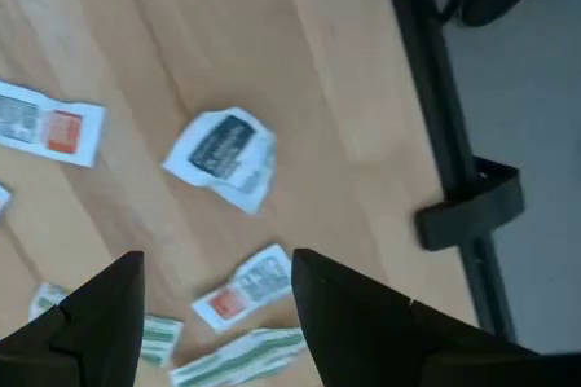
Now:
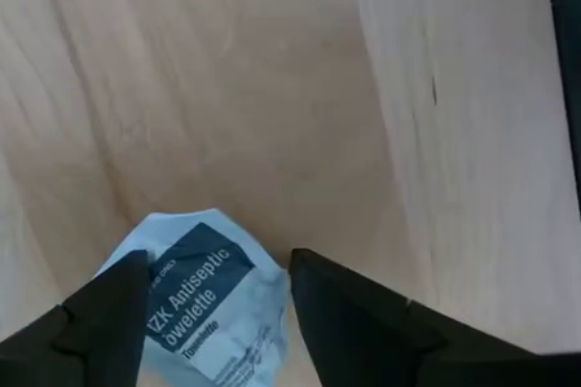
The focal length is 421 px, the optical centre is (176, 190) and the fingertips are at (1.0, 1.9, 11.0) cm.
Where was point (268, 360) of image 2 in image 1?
[265, 174]
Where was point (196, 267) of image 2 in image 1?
[225, 136]
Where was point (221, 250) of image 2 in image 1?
[238, 126]
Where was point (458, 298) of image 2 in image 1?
[360, 141]
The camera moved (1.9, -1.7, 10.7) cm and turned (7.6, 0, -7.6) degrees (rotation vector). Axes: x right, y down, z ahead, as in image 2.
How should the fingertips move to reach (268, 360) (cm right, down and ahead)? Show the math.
In image 1: (265, 174)
Lens distortion: small
With the camera's turn undone = (265, 174) rotated by (-7.6, 0, 7.6) degrees = (263, 242)
Shift in y = 242 - 360 = -118 px
Pixels from centre = 242 - 190 = 52 px
Depth = (focal length × move down - pixels from centre × move ahead) / shift = (421 × (-1.7) - 52 × 10.7) / (-118) = (-715.7 - 556.4) / (-118) = -1272.1 / (-118) = 10.8 cm
Right of the camera = (x - centre x) × depth / focal length = (268 - 176) × 10.8 / 421 = 2.4 cm
Down from the camera = (y - centre y) × depth / focal length = (360 - 190) × 10.8 / 421 = 4.4 cm
From the fingertips = (right, down, depth) - fingertips = (2.4, 4.4, 10.8) - (1.0, 1.9, 11.0) = (1.4, 2.5, -0.2) cm
Would closing now pinch that exact spot? no
